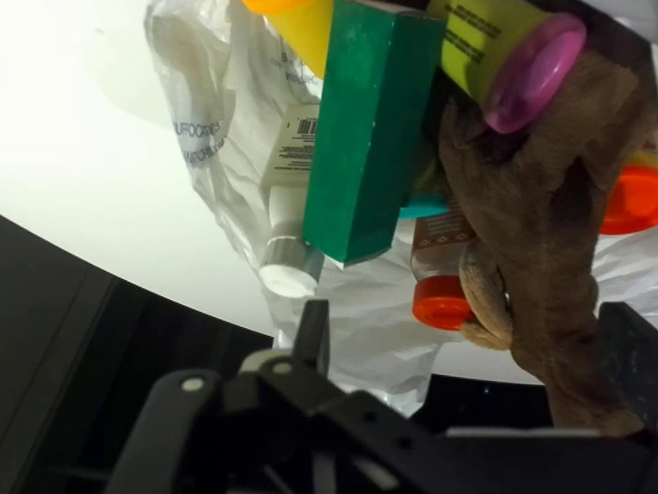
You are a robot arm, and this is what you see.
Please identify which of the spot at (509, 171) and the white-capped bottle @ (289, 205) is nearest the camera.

The spot at (509, 171).

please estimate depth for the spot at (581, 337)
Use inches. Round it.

9 inches.

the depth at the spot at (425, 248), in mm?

284 millimetres.

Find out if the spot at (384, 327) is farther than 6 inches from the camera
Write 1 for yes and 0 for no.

1

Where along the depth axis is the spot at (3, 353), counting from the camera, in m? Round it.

1.38 metres.

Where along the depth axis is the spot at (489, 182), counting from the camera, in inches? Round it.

9 inches.

